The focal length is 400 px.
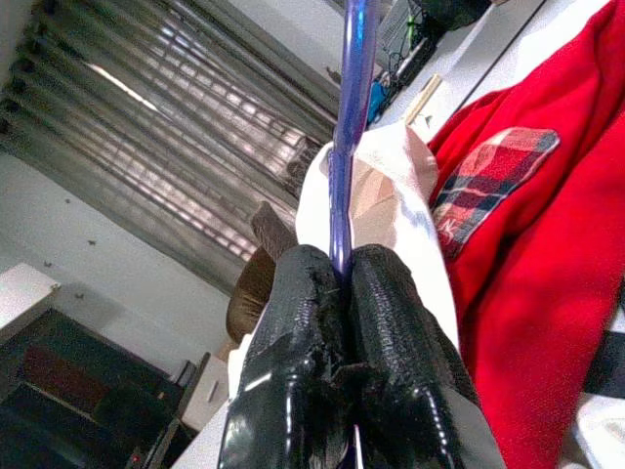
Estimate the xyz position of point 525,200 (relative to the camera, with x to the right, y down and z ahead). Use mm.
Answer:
(111, -17, 204)

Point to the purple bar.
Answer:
(344,126)

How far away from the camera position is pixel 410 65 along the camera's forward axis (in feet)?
3.859

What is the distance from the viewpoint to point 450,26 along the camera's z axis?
3.364ft

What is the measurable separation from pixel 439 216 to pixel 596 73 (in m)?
0.114

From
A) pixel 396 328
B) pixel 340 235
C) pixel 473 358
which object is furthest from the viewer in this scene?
pixel 473 358

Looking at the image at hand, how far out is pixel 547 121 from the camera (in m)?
0.228

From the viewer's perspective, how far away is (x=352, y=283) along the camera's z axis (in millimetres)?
84

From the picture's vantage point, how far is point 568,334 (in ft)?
0.520

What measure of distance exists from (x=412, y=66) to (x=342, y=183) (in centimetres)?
122.6

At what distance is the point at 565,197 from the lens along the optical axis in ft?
0.650

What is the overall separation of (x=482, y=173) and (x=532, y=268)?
76mm

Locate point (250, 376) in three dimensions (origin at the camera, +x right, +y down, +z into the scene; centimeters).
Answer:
(-1.0, 2.2, 6.1)

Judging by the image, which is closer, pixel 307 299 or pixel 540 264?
pixel 307 299

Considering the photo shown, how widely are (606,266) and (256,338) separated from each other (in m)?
0.166

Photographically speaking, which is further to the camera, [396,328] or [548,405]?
[548,405]

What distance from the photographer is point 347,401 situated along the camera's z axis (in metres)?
0.061

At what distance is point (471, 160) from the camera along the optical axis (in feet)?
0.851
